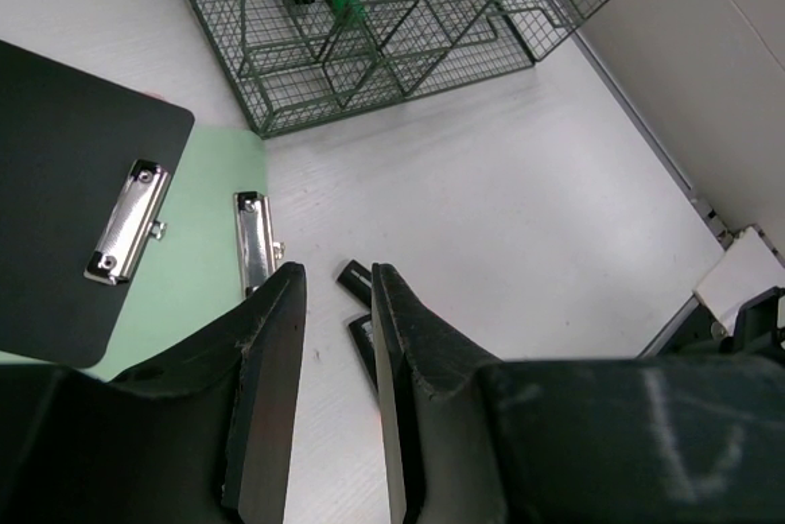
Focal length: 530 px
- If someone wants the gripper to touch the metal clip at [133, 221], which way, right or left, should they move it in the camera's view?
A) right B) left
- B
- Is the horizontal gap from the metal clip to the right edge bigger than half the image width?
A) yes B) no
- A
